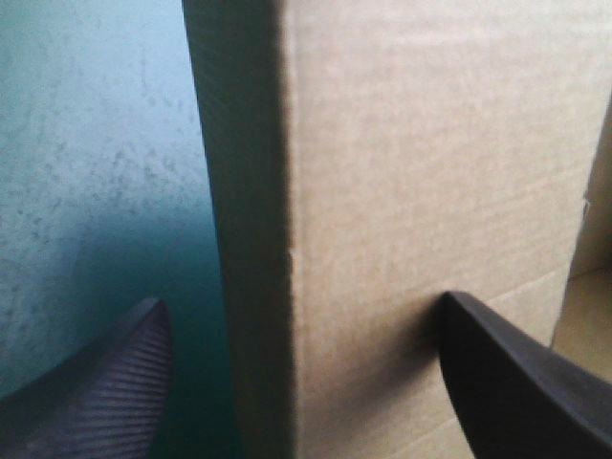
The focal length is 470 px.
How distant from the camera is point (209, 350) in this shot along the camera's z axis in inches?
11.76

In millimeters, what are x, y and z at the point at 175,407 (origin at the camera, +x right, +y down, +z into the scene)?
(-74, 118, 280)

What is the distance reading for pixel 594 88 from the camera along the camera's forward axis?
0.122m

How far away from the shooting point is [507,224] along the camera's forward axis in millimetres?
122

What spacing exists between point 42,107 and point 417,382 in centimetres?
26.2

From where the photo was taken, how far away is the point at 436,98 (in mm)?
94

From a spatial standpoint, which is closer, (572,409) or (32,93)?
(572,409)

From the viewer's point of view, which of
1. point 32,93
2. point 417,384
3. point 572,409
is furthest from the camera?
point 32,93

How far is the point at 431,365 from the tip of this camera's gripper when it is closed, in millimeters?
35

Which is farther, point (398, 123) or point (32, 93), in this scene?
point (32, 93)

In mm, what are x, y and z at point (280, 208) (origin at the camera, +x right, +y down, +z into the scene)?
(-4, 1, 86)

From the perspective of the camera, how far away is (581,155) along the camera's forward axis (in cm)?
13.0

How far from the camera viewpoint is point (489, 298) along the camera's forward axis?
0.130 m

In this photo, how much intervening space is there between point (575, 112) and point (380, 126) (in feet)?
0.211

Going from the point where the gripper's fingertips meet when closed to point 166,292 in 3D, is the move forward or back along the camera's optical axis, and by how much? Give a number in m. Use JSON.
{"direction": "forward", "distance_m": 0.173}

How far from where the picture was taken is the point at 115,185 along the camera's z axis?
29.3 centimetres

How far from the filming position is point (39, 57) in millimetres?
286

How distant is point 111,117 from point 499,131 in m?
0.258

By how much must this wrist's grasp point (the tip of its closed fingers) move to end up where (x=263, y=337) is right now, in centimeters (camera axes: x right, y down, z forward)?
(-1.1, 0.0, -0.5)

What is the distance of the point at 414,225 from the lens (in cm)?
10.3

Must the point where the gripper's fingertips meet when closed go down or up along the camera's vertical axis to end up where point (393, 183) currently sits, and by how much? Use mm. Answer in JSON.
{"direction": "up", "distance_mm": 36}

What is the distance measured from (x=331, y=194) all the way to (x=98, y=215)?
23.3cm

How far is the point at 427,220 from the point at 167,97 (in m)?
0.264

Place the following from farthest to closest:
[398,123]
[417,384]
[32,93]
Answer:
[32,93]
[417,384]
[398,123]

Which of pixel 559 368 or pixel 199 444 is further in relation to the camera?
pixel 199 444

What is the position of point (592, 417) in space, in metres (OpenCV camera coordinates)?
(0.040, 0.030, 0.067)

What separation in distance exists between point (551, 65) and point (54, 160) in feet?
0.859
